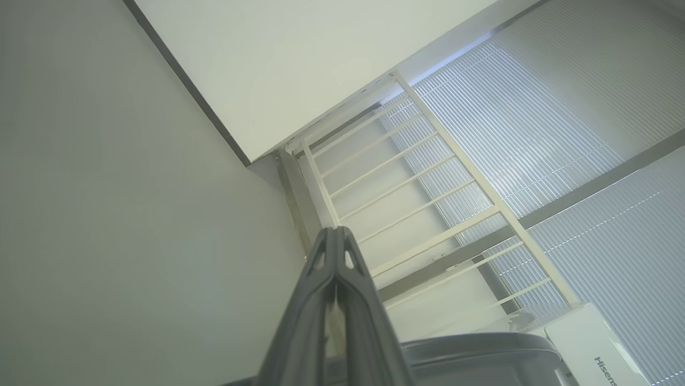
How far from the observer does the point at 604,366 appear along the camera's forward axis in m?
0.34

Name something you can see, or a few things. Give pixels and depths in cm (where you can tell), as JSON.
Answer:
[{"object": "white appliance", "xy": [593, 348], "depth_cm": 35.1}, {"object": "white railing", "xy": [487, 188]}]

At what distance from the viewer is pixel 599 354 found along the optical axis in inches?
13.65

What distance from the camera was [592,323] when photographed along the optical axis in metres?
0.36
